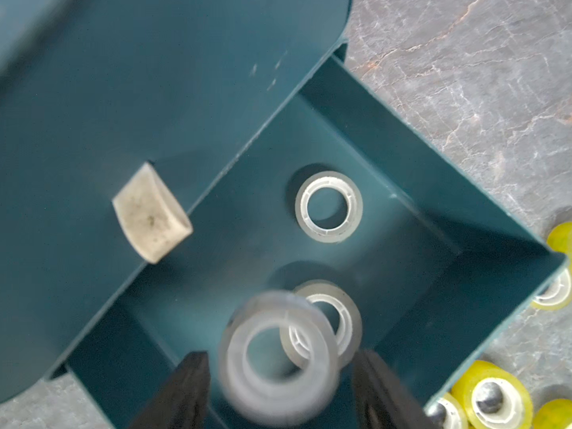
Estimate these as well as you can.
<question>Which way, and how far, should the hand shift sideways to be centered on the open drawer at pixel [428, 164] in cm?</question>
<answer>7.3 cm right</answer>
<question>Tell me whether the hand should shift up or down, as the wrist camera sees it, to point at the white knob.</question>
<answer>up</answer>
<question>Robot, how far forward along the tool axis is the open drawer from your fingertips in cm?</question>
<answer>about 6.3 cm</answer>
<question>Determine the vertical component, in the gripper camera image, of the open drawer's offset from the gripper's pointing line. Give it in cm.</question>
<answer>4.9 cm up</answer>
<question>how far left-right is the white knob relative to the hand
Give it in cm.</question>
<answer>3.2 cm left</answer>
